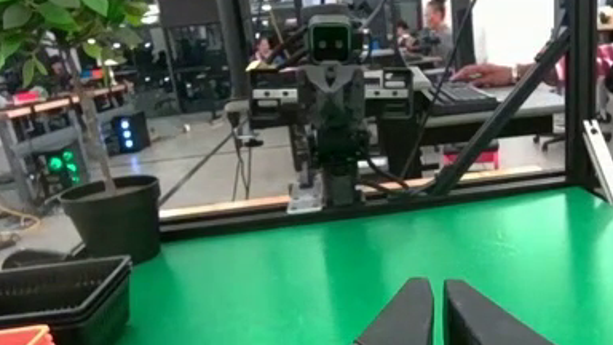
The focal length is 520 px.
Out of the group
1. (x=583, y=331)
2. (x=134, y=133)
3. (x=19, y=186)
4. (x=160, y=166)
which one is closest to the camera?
(x=583, y=331)

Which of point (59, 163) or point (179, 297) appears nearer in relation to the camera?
point (179, 297)

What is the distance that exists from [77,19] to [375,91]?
33.2 centimetres

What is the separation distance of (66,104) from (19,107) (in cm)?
49.6

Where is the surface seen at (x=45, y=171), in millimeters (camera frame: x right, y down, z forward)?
(-1851, 8, 4041)

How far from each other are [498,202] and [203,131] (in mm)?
4464

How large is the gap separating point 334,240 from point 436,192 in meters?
0.194

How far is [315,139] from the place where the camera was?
74.6 cm

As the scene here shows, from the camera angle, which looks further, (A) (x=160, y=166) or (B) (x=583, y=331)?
(A) (x=160, y=166)

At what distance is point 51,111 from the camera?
13.746 feet

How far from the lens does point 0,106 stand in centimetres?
395.6

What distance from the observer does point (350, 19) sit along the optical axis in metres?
0.606

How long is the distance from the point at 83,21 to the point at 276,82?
0.216m

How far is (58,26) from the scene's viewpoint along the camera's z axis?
596 millimetres

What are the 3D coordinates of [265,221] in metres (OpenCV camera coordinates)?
(-0.056, 0.073, 0.776)

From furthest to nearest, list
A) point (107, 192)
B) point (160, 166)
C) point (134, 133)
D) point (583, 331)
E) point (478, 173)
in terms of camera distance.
point (134, 133), point (160, 166), point (478, 173), point (107, 192), point (583, 331)

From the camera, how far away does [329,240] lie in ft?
2.258

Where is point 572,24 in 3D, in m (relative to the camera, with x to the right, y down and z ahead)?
(0.378, -0.212, 0.705)

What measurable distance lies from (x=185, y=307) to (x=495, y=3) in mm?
4502

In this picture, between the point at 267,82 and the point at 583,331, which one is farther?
the point at 267,82

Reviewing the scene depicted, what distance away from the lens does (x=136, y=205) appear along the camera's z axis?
693mm

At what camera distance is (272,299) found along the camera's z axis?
544 mm

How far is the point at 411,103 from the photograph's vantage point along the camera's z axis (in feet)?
1.941
